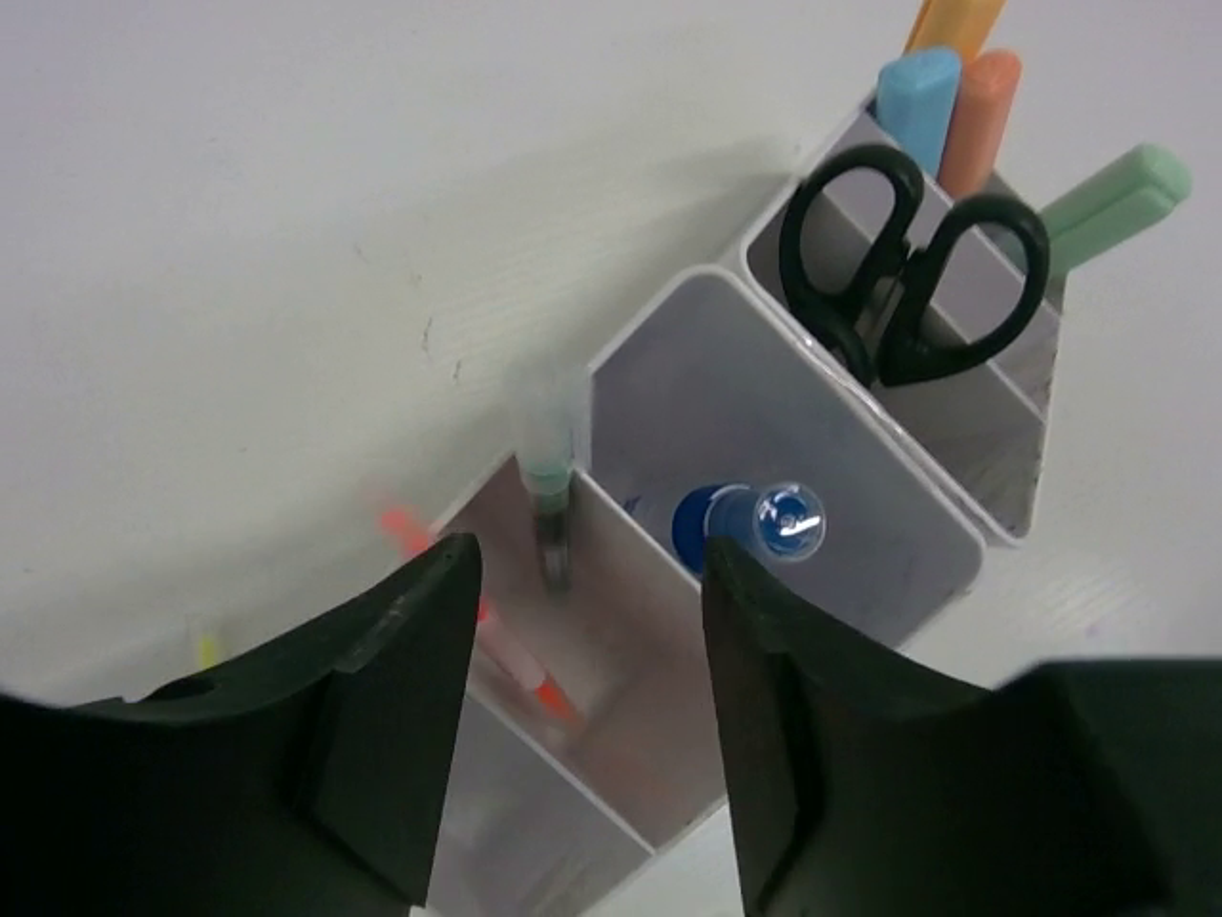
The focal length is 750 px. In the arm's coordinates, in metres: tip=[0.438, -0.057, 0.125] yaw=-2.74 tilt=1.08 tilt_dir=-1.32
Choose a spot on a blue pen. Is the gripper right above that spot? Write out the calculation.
Blue pen: at (919, 85)
Going straight down, the gripper lands at: (516, 570)
Offset right in the picture: about 0.100 m
Offset up in the picture: about 0.133 m
Picture right, in the arm's axes = (cos(yaw), sin(yaw)) = (cos(-2.74), sin(-2.74)) = (-0.920, -0.391)
Picture up, in the arm's axes = (-sin(yaw), cos(yaw)) = (0.391, -0.920)
Move = offset right * picture right + offset up * picture up = 0.100 * (-0.920, -0.391) + 0.133 * (0.391, -0.920) = (-0.040, -0.161) m
New position = tip + move = (0.438, -0.057) + (-0.040, -0.161) = (0.398, -0.218) m
Length of the move = sqrt((-0.040)^2 + (-0.161)^2) = 0.166 m
Lined up (within 0.02 m)? 0.166 >= 0.02, so no
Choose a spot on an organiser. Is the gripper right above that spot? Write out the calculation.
Organiser: at (974, 428)
Going straight down, the gripper lands at: (516, 570)
Offset right in the picture: about 0.116 m
Offset up in the picture: about 0.036 m
Picture right, in the arm's axes = (cos(yaw), sin(yaw)) = (cos(-2.74), sin(-2.74)) = (-0.920, -0.391)
Picture up, in the arm's axes = (-sin(yaw), cos(yaw)) = (0.391, -0.920)
Move = offset right * picture right + offset up * picture up = 0.116 * (-0.920, -0.391) + 0.036 * (0.391, -0.920) = (-0.093, -0.078) m
New position = tip + move = (0.438, -0.057) + (-0.093, -0.078) = (0.345, -0.135) m
Length of the move = sqrt((-0.093)^2 + (-0.078)^2) = 0.121 m
Lined up (within 0.02 m)? 0.121 >= 0.02, so no
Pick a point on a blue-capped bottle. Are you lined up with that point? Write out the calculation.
Blue-capped bottle: at (778, 520)
Going straight down, the gripper lands at: (516, 570)
Offset right in the picture: about 0.040 m
Offset up in the picture: about 0.006 m
Picture right, in the arm's axes = (cos(yaw), sin(yaw)) = (cos(-2.74), sin(-2.74)) = (-0.920, -0.391)
Picture up, in the arm's axes = (-sin(yaw), cos(yaw)) = (0.391, -0.920)
Move = offset right * picture right + offset up * picture up = 0.040 * (-0.920, -0.391) + 0.006 * (0.391, -0.920) = (-0.034, -0.021) m
New position = tip + move = (0.438, -0.057) + (-0.034, -0.021) = (0.404, -0.078) m
Length of the move = sqrt((-0.034)^2 + (-0.021)^2) = 0.040 m
Lined up (within 0.02 m)? 0.040 >= 0.02, so no
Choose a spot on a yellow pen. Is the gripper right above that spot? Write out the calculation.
Yellow pen: at (957, 29)
Going straight down, the gripper lands at: (516, 570)
Offset right in the picture: about 0.118 m
Offset up in the picture: about 0.157 m
Picture right, in the arm's axes = (cos(yaw), sin(yaw)) = (cos(-2.74), sin(-2.74)) = (-0.920, -0.391)
Picture up, in the arm's axes = (-sin(yaw), cos(yaw)) = (0.391, -0.920)
Move = offset right * picture right + offset up * picture up = 0.118 * (-0.920, -0.391) + 0.157 * (0.391, -0.920) = (-0.047, -0.191) m
New position = tip + move = (0.438, -0.057) + (-0.047, -0.191) = (0.391, -0.248) m
Length of the move = sqrt((-0.047)^2 + (-0.191)^2) = 0.197 m
Lined up (within 0.02 m)? 0.197 >= 0.02, so no
